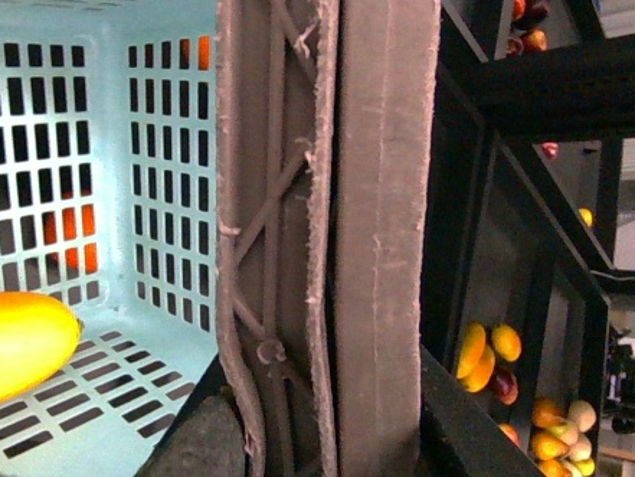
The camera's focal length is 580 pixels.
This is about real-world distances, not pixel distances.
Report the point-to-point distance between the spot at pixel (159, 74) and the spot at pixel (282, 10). 27.4 centimetres
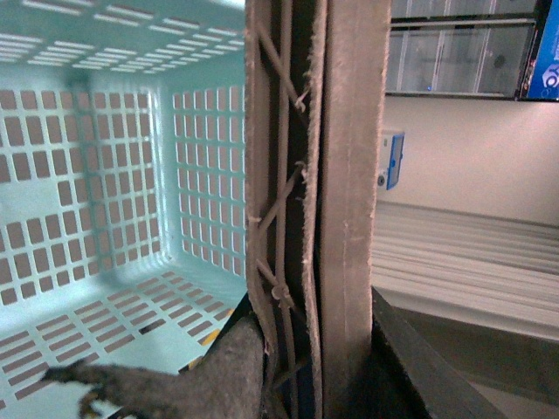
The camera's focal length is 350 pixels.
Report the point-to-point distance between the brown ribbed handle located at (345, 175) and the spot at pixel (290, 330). 3.7 centimetres
